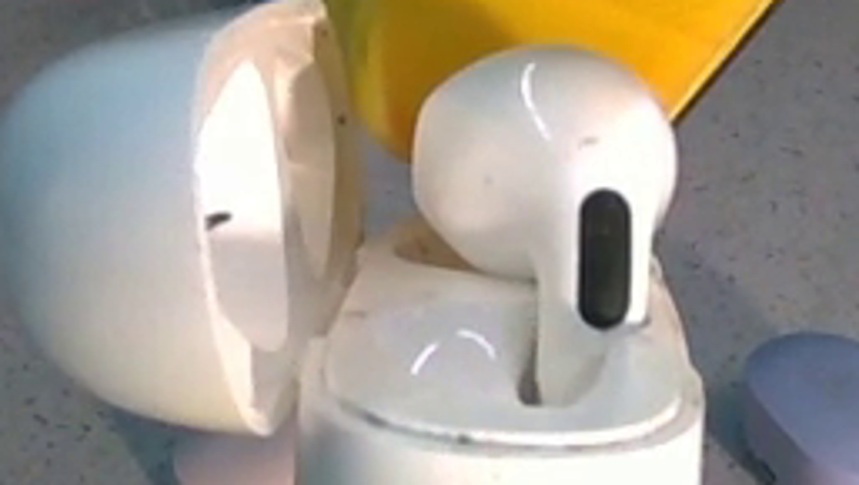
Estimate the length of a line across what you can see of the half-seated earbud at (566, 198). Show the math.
Physical size ≈ 1.5 cm
Endpoints: (478, 62), (642, 315)
Size in the image = sqrt((642 - 478)^2 + (315 - 62)^2) = 302 px
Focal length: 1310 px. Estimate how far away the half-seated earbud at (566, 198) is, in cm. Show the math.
Distance from the camera = focal length * physical size / size in the image = 1310 * 1.5 / 302 = 6.5 cm
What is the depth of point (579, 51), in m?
0.07
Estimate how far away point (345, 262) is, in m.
0.07
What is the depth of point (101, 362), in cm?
6.1
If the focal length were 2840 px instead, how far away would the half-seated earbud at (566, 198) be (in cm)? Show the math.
Distance from the camera = focal length * physical size / size in the image = 2840 * 1.5 / 302 = 14.1 cm
